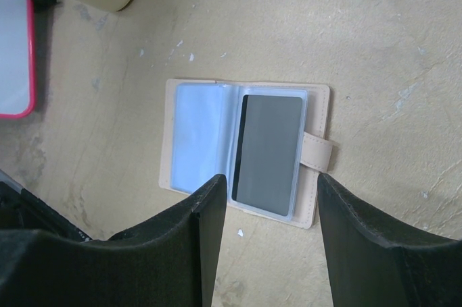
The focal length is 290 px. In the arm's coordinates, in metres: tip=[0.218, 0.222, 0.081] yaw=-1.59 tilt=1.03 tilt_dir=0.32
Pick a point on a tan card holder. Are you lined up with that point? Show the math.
Tan card holder: pixel (319, 152)
Spot straight below the gripper: (320, 175)
Gap right in the picture ≈ 0.004 m
Gap up in the picture ≈ 0.017 m
Picture right, in the arm's axes = (cos(yaw), sin(yaw)) = (cos(-1.59), sin(-1.59)) = (-0.019, -1.000)
Picture up, in the arm's axes = (-sin(yaw), cos(yaw)) = (1.000, -0.019)
Move = gap right * picture right + gap up * picture up = 0.004 * (-0.019, -1.000) + 0.017 * (1.000, -0.019) = (0.017, -0.004) m
New position = tip + move = (0.218, 0.222) + (0.017, -0.004) = (0.235, 0.218) m
Length of the move = sqrt(0.017^2 + (-0.004)^2) = 0.017 m
Lined up (within 0.02 m)? 0.017 < 0.02, so yes
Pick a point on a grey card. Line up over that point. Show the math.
Grey card: pixel (266, 152)
Spot straight below the gripper: (320, 175)
Gap right in the picture ≈ -0.037 m
Gap up in the picture ≈ 0.017 m
Picture right, in the arm's axes = (cos(yaw), sin(yaw)) = (cos(-1.59), sin(-1.59)) = (-0.019, -1.000)
Picture up, in the arm's axes = (-sin(yaw), cos(yaw)) = (1.000, -0.019)
Move = gap right * picture right + gap up * picture up = -0.037 * (-0.019, -1.000) + 0.017 * (1.000, -0.019) = (0.018, 0.037) m
New position = tip + move = (0.218, 0.222) + (0.018, 0.037) = (0.236, 0.259) m
Length of the move = sqrt(0.018^2 + 0.037^2) = 0.041 m
Lined up before moving (within 0.02 m)? 0.041 >= 0.02, so no
